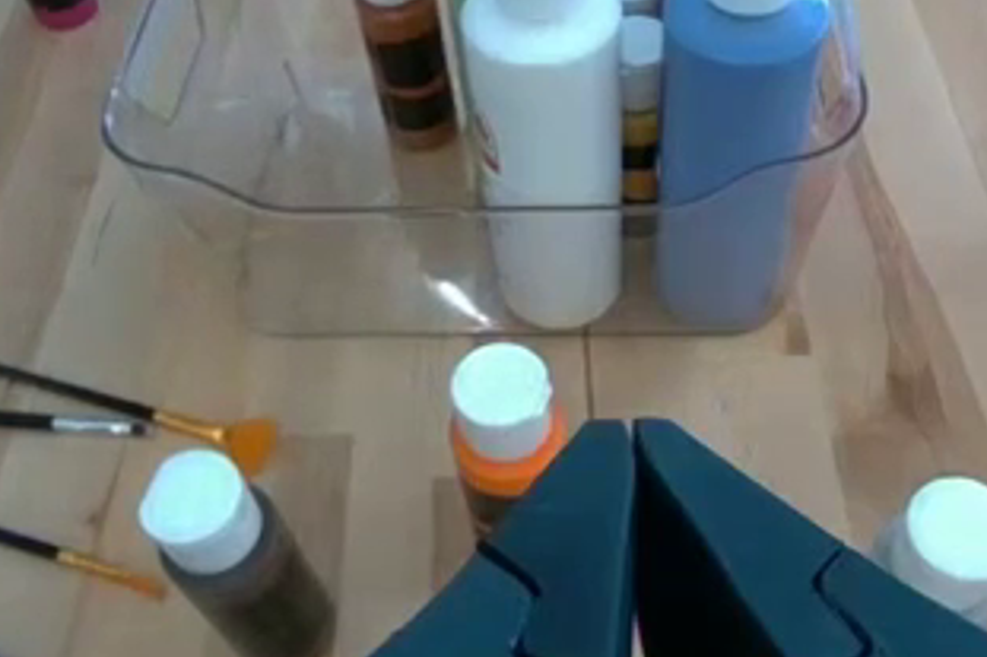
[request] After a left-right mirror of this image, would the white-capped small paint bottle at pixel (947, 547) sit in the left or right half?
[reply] left
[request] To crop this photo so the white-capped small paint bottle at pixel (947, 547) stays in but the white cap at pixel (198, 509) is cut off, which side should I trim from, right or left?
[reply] left
